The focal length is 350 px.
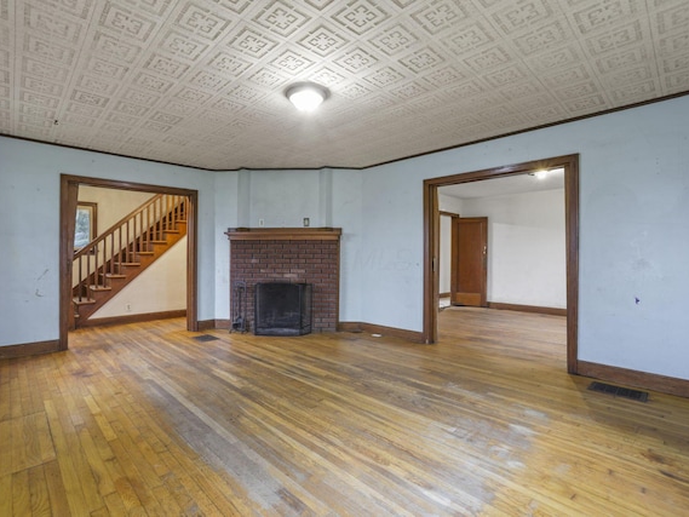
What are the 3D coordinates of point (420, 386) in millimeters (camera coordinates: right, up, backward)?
(677, -1146, -3138)

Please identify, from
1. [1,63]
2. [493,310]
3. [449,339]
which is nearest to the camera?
[1,63]

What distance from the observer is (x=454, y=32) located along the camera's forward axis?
218cm

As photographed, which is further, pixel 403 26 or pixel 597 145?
pixel 597 145

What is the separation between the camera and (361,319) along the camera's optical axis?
541 cm

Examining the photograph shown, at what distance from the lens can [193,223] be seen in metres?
5.31

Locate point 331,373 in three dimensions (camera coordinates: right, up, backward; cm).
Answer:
(-14, -113, -343)

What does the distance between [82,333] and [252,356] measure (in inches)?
120

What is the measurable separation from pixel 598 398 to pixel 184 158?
17.6 feet

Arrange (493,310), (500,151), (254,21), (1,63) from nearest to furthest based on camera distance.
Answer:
(254,21)
(1,63)
(500,151)
(493,310)

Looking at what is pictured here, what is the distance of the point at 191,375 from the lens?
3310mm

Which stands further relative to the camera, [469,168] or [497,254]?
[497,254]

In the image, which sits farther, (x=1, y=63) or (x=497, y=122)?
(x=497, y=122)

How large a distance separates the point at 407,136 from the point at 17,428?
425 cm

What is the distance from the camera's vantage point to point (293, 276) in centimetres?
538

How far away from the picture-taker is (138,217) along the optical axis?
295 inches

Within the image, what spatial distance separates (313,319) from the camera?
5366 mm

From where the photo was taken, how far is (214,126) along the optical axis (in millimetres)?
3684

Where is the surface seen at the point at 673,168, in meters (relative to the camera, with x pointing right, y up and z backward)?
(2.79, 0.76, -3.05)

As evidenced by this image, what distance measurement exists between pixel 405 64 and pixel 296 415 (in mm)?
2663

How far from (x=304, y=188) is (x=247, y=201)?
3.02 ft

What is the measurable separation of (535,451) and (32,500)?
2.68 m

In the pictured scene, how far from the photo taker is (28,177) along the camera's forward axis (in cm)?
395
